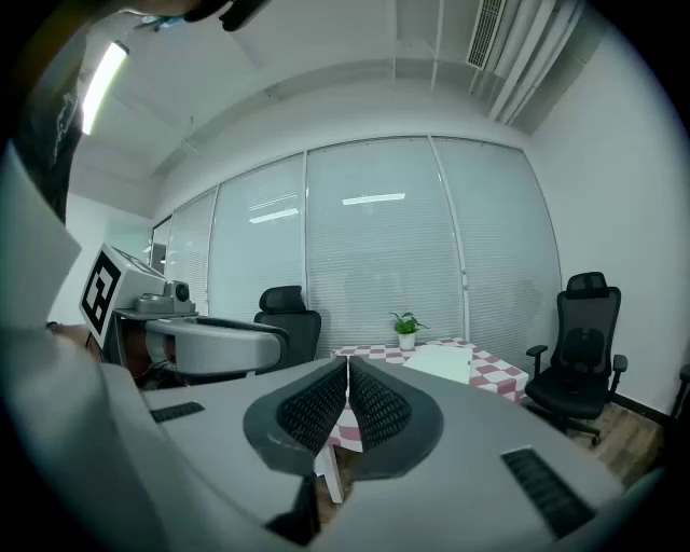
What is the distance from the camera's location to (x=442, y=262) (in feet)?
3.356

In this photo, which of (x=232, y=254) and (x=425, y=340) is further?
(x=232, y=254)

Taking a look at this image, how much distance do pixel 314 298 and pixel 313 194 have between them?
82.5cm

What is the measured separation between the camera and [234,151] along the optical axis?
1.477 metres

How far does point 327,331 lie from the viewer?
1.114m

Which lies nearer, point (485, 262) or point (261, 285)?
point (485, 262)

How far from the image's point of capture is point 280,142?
135.8 centimetres

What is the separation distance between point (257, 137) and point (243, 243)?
135.5cm

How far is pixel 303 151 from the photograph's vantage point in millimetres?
1281

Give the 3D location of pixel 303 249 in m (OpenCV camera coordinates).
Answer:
(-0.325, -0.194, 1.180)

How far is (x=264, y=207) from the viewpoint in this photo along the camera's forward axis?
1299 mm

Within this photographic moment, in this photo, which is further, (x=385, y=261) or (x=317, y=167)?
(x=317, y=167)

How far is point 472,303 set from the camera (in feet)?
3.128

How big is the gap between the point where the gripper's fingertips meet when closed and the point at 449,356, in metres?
0.709

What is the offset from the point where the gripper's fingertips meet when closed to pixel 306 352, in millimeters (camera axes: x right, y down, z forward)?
(-244, 421, 835)

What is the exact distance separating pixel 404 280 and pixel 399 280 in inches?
1.44

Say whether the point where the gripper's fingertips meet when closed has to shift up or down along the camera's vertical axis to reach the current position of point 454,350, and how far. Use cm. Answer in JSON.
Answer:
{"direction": "down", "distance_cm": 27.0}

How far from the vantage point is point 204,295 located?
134.5cm

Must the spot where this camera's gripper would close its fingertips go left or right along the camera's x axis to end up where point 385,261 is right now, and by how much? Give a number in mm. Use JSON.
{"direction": "right", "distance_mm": 267}

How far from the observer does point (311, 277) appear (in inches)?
46.00

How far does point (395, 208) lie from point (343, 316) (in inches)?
33.69

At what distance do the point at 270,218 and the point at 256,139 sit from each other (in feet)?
3.909

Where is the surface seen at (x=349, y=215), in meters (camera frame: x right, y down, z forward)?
(0.020, -0.448, 1.159)

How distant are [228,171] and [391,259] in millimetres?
2044

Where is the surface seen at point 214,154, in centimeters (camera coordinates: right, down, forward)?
(-184.8, -168.2, 156.4)
